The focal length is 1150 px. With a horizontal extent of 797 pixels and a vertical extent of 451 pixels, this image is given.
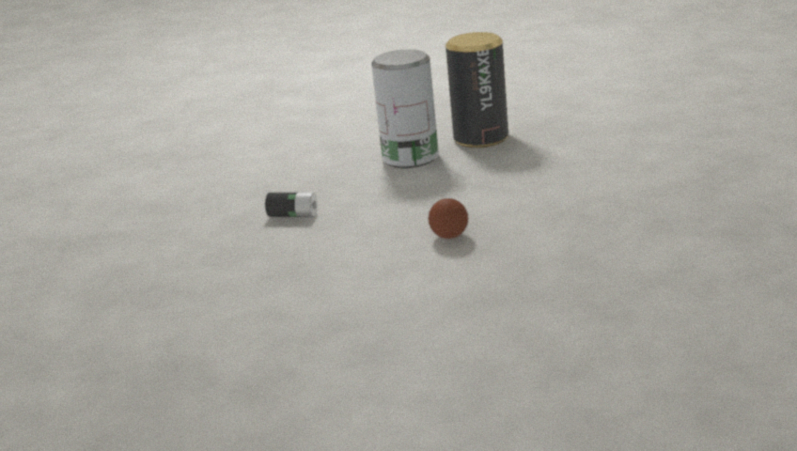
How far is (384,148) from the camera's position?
4.280 ft

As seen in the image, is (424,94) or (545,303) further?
(424,94)

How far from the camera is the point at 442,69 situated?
1.62 metres

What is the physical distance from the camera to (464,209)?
1113 mm

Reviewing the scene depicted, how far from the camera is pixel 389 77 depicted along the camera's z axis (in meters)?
1.26

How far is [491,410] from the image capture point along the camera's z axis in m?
0.85

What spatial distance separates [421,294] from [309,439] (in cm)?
22.4

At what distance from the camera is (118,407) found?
0.91 meters

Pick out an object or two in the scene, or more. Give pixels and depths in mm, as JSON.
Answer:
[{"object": "can", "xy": [477, 89], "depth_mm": 1304}, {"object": "ball", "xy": [448, 218], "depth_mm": 1102}]

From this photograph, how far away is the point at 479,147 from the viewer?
1.33 meters

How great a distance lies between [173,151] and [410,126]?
33.1 centimetres

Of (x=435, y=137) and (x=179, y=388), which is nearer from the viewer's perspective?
(x=179, y=388)

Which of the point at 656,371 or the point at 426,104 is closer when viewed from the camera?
the point at 656,371

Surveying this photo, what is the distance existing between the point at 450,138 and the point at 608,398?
580 millimetres

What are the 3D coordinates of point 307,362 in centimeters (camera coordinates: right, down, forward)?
(-7.4, 11.2, 94.3)

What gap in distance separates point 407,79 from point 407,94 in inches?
0.67

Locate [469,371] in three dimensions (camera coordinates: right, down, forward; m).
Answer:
(0.056, 0.115, 0.905)

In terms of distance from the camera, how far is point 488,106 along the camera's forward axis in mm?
1314
